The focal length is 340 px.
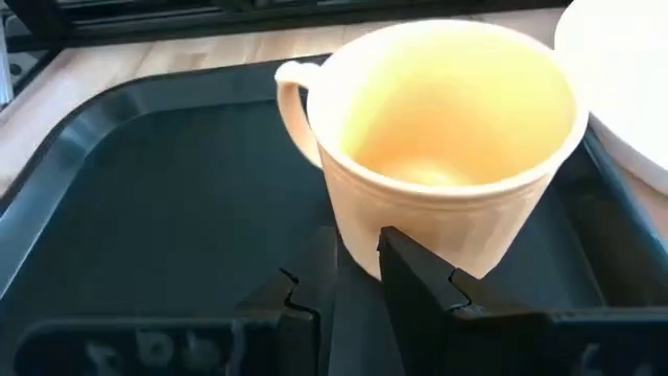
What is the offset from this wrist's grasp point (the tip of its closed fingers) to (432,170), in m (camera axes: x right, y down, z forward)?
(0.040, -0.027, 0.063)

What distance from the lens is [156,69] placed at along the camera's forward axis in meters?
0.322

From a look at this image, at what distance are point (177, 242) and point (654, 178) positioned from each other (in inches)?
10.16

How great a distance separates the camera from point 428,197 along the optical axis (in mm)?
91

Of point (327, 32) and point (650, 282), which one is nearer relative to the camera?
point (650, 282)

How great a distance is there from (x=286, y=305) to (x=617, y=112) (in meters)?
0.244

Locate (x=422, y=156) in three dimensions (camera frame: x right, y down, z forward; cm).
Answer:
(4.5, -1.5, 17.0)

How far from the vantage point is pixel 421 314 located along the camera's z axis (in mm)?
68

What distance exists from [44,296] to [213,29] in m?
0.266

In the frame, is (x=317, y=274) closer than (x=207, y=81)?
Yes

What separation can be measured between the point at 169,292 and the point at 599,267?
212 millimetres

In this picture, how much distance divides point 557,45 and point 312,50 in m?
0.183

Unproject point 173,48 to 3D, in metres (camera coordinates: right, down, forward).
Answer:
(-0.159, -0.139, 0.340)

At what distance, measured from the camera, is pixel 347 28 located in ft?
1.009

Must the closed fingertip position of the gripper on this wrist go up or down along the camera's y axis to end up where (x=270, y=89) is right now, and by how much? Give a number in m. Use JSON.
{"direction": "up", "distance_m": 0.094}

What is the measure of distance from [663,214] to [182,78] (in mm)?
313

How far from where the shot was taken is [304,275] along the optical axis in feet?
0.239

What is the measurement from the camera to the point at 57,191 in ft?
0.774

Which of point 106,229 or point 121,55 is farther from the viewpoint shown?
point 121,55

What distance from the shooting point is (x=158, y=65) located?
32.7cm

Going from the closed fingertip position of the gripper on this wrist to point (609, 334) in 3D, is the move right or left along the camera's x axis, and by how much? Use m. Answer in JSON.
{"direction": "right", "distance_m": 0.018}

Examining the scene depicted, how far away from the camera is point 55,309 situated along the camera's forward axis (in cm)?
18.7

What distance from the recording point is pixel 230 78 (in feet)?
0.856

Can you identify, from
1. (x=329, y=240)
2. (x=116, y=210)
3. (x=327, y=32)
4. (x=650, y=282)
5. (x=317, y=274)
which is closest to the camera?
(x=317, y=274)

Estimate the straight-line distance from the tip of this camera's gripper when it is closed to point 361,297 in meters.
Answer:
0.067

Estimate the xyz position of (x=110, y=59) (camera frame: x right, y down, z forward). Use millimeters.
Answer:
(-229, -132, 348)

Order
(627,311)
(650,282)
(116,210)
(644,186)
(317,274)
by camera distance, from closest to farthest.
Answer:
1. (627,311)
2. (317,274)
3. (650,282)
4. (644,186)
5. (116,210)
